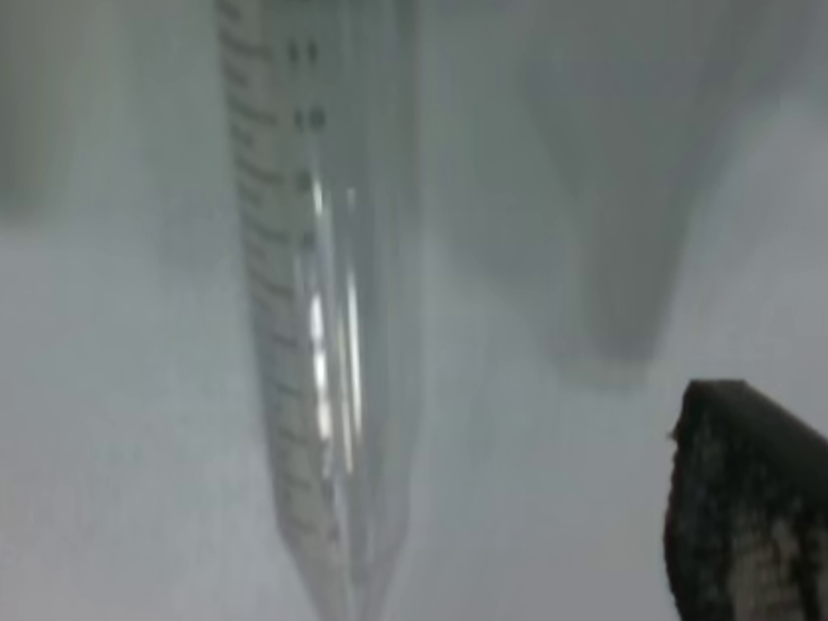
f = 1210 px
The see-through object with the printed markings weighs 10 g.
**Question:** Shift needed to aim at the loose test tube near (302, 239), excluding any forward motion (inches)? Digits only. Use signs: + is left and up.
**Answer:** 0.0, 0.6

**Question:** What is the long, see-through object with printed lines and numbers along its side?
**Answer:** It is a clear graduated tube with a tapered end.

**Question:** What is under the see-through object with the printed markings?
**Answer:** A plain pale grey surface

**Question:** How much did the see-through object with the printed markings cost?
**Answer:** I can't tell its price from the photo.

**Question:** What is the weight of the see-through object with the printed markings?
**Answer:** 10 g

